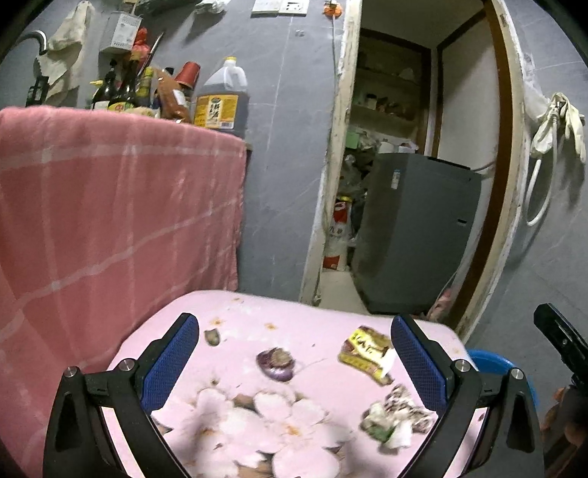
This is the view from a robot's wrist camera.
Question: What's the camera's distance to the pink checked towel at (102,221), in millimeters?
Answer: 161 millimeters

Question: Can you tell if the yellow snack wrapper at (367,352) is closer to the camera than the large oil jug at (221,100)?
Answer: Yes

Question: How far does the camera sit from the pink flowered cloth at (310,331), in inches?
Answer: 11.4 inches

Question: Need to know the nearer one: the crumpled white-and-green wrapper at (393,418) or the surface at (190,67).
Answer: The crumpled white-and-green wrapper at (393,418)

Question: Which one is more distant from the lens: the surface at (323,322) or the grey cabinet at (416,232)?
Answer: The grey cabinet at (416,232)

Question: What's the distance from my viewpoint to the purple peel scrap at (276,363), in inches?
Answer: 8.5 inches

